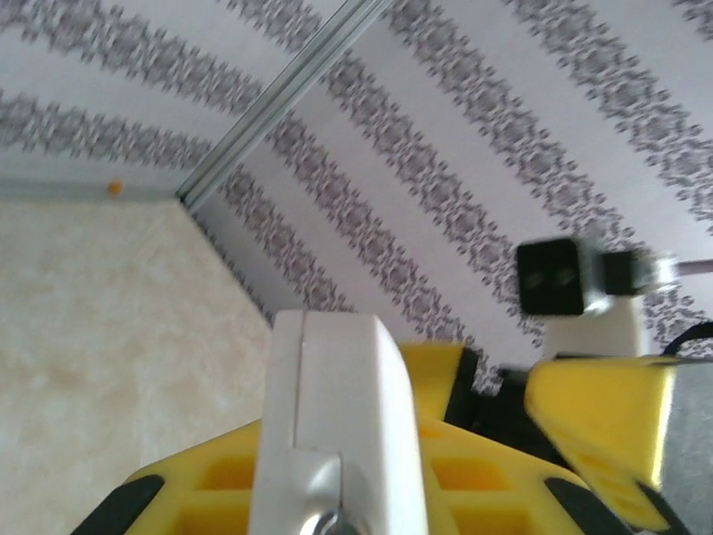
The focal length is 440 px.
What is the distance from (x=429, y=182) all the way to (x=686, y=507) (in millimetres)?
593

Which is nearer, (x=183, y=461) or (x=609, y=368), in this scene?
(x=183, y=461)

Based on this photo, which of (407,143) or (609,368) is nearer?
(609,368)

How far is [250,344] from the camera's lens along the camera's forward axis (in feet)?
2.13

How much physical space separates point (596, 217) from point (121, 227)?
0.66 meters

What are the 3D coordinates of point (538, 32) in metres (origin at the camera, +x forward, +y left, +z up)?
(0.602, -0.263, 0.331)

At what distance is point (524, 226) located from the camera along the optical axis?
641mm

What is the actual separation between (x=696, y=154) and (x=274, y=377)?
2.289 feet

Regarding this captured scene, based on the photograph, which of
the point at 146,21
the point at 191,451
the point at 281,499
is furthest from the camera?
the point at 146,21

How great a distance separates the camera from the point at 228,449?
0.07m

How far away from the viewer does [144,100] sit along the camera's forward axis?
1.857 feet

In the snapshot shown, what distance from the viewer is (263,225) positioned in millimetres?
785

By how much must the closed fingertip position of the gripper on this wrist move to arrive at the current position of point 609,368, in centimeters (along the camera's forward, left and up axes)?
(3.5, -7.7, 0.5)

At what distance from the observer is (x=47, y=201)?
0.53 meters

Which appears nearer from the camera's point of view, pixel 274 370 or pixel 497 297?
pixel 274 370

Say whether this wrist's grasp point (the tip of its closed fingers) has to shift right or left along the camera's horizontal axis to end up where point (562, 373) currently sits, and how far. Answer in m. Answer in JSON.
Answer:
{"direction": "right", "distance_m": 0.063}

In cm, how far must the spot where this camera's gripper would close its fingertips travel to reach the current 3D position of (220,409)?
48.1

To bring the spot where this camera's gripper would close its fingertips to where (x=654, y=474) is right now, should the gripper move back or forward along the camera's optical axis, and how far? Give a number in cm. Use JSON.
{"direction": "forward", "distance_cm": 2.3}

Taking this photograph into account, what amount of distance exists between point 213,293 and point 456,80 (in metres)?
0.48

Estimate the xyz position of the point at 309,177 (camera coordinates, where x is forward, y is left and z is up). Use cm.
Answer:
(74.4, 6.8, 15.8)

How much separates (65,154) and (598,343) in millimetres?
618

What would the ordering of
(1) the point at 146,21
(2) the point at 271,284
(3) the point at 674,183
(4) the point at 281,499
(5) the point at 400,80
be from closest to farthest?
1. (4) the point at 281,499
2. (1) the point at 146,21
3. (3) the point at 674,183
4. (5) the point at 400,80
5. (2) the point at 271,284

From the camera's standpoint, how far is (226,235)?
812 millimetres

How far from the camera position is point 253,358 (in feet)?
2.09

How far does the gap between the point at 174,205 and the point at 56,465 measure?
0.46 meters

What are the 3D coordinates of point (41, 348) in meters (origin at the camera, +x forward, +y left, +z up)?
(0.409, 0.290, -0.073)

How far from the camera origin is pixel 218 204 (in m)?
0.81
